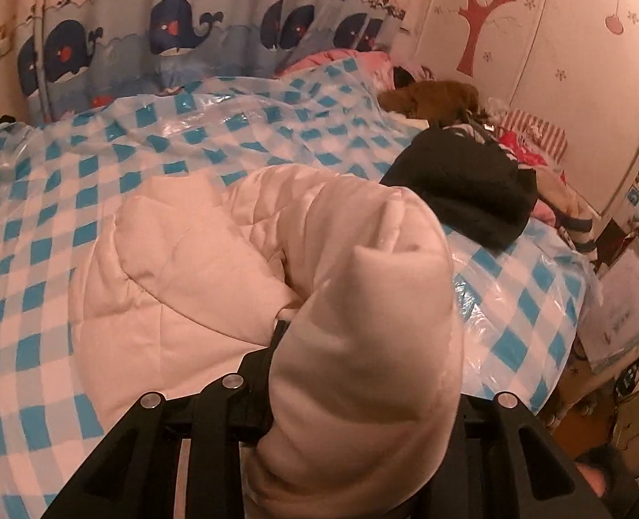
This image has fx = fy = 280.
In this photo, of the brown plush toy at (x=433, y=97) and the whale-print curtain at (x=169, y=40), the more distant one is the brown plush toy.
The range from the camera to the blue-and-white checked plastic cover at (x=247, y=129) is 0.644 meters.
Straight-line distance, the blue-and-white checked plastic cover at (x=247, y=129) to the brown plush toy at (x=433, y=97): 0.804 meters.
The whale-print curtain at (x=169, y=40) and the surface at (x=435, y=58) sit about 1.285 meters from each other.
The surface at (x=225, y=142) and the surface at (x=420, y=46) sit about 1.316 meters from each other.
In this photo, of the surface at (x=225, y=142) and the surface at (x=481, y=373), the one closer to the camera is the surface at (x=481, y=373).
